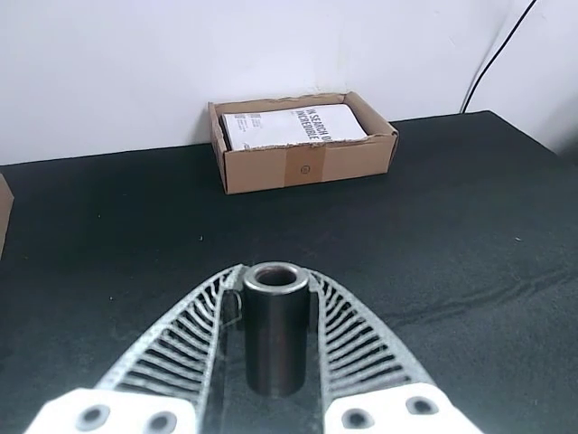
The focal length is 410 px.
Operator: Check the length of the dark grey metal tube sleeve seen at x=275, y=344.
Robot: about 41 mm
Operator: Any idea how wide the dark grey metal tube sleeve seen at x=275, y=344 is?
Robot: about 19 mm
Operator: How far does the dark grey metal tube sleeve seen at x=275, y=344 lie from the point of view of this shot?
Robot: about 118 mm
